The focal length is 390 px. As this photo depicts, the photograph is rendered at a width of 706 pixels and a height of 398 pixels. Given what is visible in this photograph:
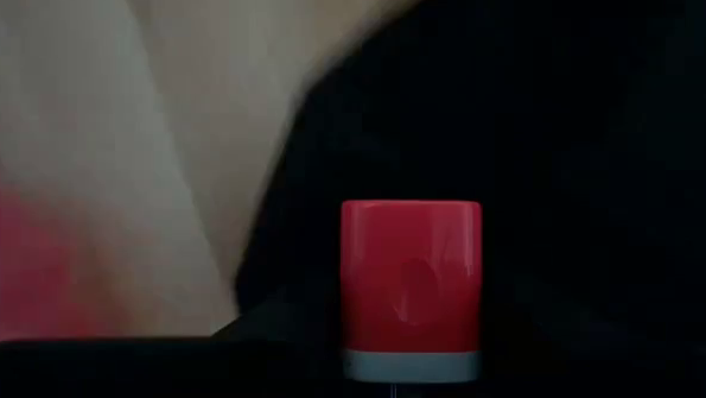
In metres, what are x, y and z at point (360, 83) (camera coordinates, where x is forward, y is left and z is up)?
(0.138, -0.003, 0.041)

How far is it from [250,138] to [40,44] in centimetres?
8.3

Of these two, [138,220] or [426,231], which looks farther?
[138,220]

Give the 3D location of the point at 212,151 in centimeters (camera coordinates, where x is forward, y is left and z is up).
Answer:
(14.3, 5.1, 1.7)

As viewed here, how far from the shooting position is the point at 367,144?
13.6 cm

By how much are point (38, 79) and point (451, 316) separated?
16.3 centimetres

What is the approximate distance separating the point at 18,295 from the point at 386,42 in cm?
16.3

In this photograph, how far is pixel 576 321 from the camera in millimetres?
63

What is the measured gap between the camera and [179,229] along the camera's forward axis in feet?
0.47

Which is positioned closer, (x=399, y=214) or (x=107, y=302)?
(x=399, y=214)

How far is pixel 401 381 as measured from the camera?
0.08 metres

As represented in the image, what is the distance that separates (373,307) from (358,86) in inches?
3.34

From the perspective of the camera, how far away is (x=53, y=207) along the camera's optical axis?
0.14m

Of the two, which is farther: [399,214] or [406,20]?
[406,20]

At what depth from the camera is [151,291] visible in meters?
0.14

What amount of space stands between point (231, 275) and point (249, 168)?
0.131 ft

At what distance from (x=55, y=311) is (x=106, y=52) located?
0.316 feet

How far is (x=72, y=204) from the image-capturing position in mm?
143

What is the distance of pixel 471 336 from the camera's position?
0.08 meters

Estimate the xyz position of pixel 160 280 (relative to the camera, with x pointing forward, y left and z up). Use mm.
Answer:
(144, 71, -30)

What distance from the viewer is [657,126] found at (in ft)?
0.42
